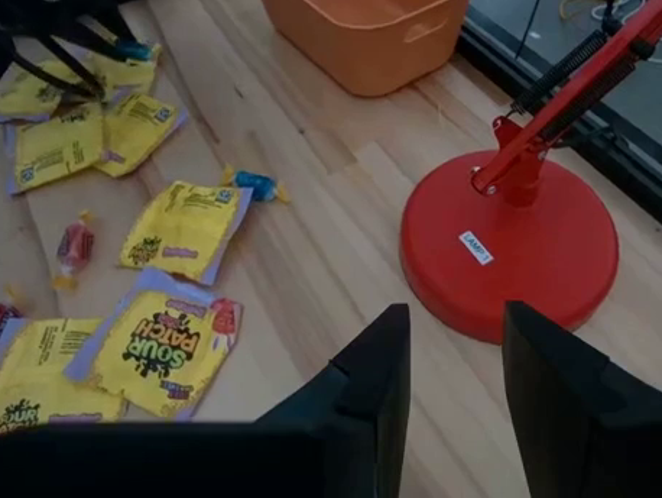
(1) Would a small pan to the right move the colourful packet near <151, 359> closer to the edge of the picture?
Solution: Yes
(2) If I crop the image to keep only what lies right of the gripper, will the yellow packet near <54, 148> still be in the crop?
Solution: No
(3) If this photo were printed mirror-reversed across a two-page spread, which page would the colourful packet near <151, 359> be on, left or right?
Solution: Right
